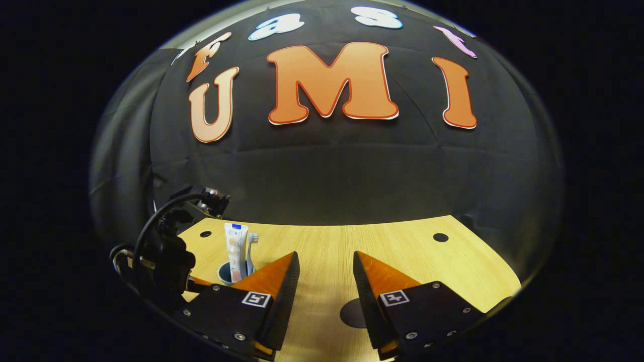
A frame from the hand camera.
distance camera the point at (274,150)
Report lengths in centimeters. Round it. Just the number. 44
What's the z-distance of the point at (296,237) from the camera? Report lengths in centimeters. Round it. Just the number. 45
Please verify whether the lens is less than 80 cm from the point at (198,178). Yes
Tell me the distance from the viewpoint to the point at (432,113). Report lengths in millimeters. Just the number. 325
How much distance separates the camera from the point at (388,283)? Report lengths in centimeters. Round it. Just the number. 8
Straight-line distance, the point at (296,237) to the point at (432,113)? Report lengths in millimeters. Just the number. 564
